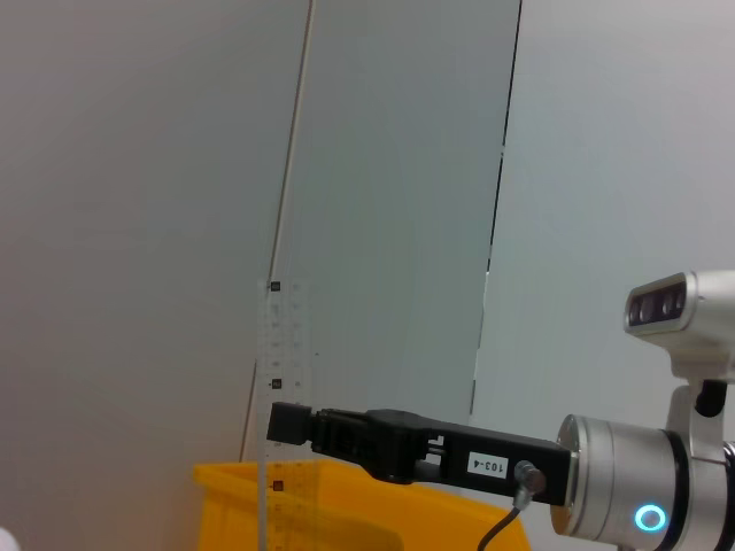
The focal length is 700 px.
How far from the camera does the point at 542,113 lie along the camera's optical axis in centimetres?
91.2

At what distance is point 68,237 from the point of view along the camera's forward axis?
0.435 metres

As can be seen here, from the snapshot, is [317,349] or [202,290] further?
[317,349]

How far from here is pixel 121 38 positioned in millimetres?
458

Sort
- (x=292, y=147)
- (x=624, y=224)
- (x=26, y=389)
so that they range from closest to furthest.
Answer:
1. (x=26, y=389)
2. (x=292, y=147)
3. (x=624, y=224)

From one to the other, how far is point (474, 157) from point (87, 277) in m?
0.548

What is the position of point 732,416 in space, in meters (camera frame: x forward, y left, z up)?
(0.741, -0.391, -0.145)

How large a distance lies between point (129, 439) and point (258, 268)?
0.167 m

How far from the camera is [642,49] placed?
0.858 m

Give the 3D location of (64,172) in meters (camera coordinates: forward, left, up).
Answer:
(0.431, 0.180, 0.065)

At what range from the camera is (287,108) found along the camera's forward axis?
1.936 feet

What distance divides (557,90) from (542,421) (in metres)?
0.422

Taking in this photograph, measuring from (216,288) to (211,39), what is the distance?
185 mm

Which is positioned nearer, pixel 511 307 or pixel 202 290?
pixel 202 290

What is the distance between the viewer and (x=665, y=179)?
2.682 ft

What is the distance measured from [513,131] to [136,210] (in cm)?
59.6

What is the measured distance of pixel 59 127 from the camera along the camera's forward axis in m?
0.427

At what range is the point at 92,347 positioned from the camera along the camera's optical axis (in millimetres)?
452

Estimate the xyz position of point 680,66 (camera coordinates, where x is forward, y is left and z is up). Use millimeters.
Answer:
(831, -377, 250)

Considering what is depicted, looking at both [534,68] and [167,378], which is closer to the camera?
[167,378]

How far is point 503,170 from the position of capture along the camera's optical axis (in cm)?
92.8

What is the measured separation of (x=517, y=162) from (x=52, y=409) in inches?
26.35

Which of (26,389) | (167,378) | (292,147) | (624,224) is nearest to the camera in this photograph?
(26,389)
